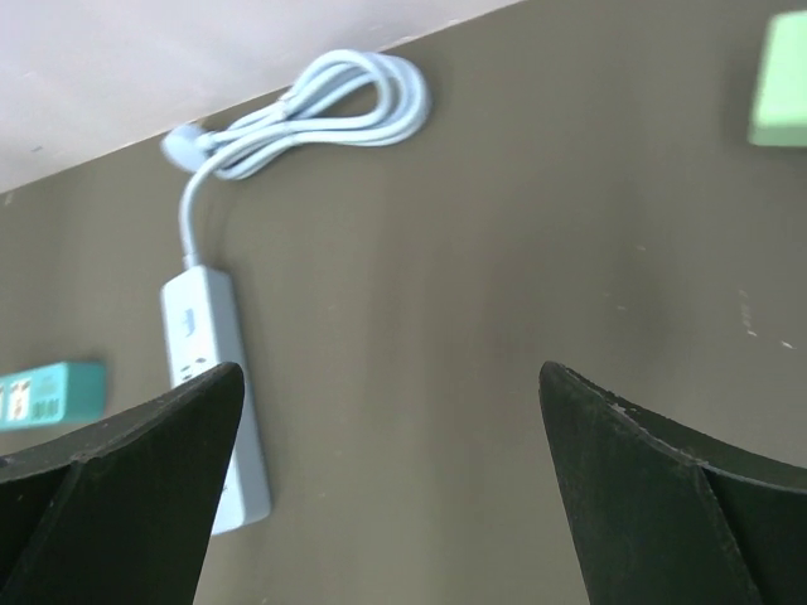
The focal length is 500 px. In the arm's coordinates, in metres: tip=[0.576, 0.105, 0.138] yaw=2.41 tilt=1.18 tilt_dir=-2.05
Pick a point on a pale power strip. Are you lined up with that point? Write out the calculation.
Pale power strip: at (199, 315)
Where the gripper would land, going straight down: (510, 393)
Gap right in the picture ≈ -0.200 m
Gap up in the picture ≈ 0.055 m
Picture right, in the arm's axes = (cos(yaw), sin(yaw)) = (cos(2.41), sin(2.41)) = (-0.744, 0.668)
Picture up, in the arm's axes = (-sin(yaw), cos(yaw)) = (-0.668, -0.744)
Move = gap right × picture right + gap up × picture up = -0.200 × (-0.744, 0.668) + 0.055 × (-0.668, -0.744) = (0.112, -0.175) m
New position = tip + move = (0.576, 0.105) + (0.112, -0.175) = (0.688, -0.070) m
Distance to move = √(0.112² + (-0.175)²) = 0.208 m
Lined up (within 0.02 m)? 0.208 ≥ 0.02, so no
